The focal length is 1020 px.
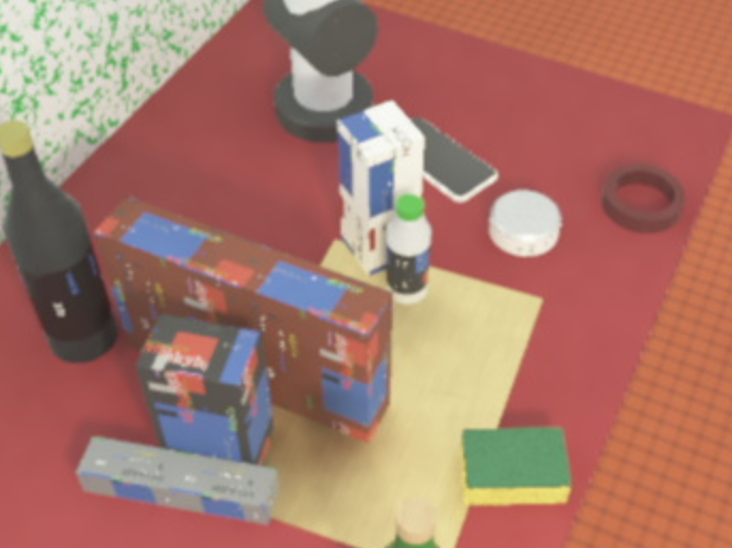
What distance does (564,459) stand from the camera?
1002 mm

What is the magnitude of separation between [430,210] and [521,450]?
384mm

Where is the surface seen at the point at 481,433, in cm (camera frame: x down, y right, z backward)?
(16.1, 11.6, -102.2)

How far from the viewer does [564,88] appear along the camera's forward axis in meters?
1.442

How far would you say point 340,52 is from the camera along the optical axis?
1.271 m

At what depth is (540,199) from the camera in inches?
49.05

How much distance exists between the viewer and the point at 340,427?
106.1 cm

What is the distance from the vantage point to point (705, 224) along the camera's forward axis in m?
2.500

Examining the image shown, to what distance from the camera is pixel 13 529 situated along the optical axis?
39.42 inches

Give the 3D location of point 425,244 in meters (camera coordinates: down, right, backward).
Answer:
(-0.033, 0.066, -1.118)

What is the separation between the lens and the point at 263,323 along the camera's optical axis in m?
0.983

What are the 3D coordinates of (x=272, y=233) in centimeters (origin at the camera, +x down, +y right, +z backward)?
(-5.0, -11.5, -125.8)

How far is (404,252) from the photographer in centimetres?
111.7
